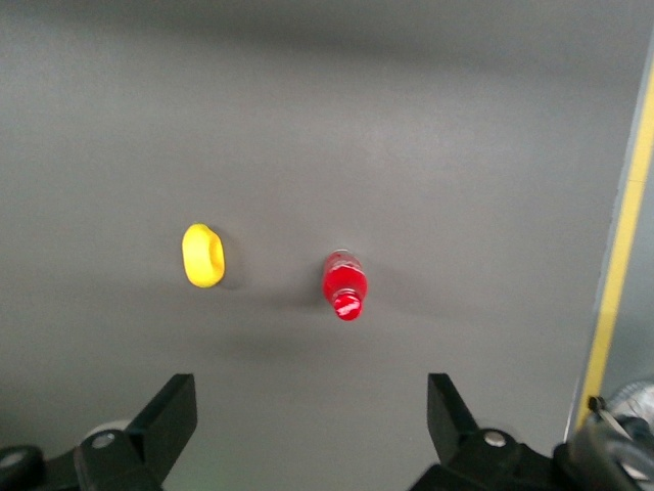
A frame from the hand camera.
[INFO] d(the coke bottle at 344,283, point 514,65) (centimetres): 37.9
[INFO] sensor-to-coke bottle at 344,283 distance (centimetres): 41.4
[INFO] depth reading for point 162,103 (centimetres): 52.0
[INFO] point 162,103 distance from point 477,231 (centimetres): 46.3
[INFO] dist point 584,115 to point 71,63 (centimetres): 68.9
